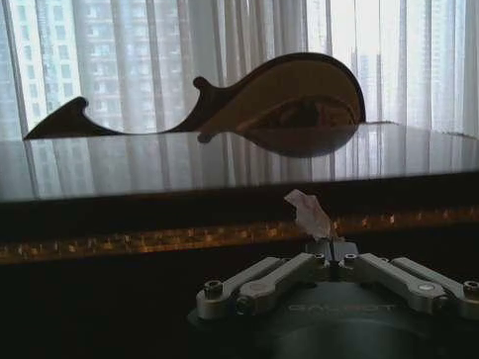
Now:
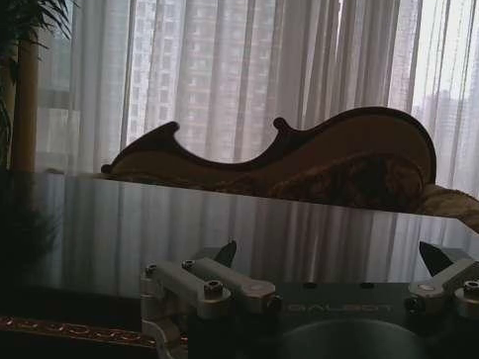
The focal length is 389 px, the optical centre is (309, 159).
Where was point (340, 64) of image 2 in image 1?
[255, 16]
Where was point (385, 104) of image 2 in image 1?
[306, 49]
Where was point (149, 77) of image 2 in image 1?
[43, 53]
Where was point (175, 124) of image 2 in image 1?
[83, 99]
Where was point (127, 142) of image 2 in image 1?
[29, 127]
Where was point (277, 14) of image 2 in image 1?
out of view
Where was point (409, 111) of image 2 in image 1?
[330, 57]
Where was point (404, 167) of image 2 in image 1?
[333, 107]
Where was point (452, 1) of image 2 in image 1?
out of view
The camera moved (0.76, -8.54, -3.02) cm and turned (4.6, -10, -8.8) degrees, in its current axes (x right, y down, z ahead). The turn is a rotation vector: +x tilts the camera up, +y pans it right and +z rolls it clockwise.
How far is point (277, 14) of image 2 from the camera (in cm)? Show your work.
Same point in image 1: out of view, so can't triangulate
Depth by eye ≈ 248.1 cm
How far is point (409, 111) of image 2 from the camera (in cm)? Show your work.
Same point in image 1: (330, 57)
Lens distortion: small
Corrected for the turn = (330, 57) rotated by (-4.6, 10, 8.8) degrees = (412, 97)
Parallax in y = 97 - 111 = -14 px
Pixels from centre = 97 - 159 = -62 px
Depth = (focal length × move down - pixels from centre × move ahead) / parallax = (389 × (-8.54) - (-62) × (-3.02)) / (-14) = (-3322.06 - 187.24) / (-14) = -3509.3 / (-14) = 250.7 cm
